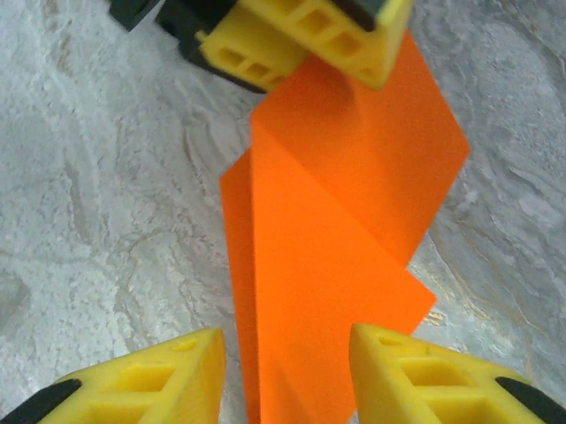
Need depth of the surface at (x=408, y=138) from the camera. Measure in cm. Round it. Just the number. 16
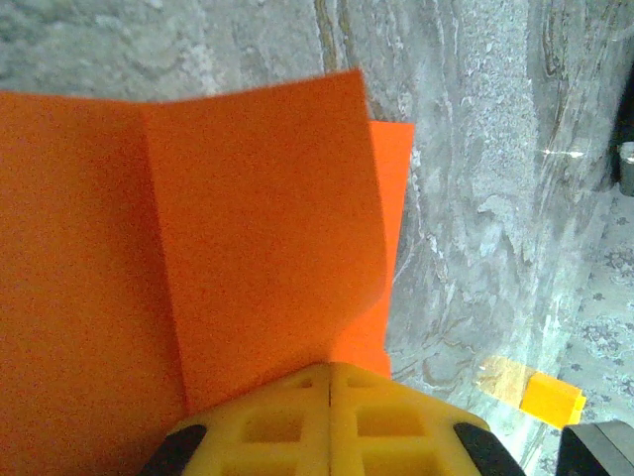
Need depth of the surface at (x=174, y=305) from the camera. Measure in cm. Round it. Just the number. 6
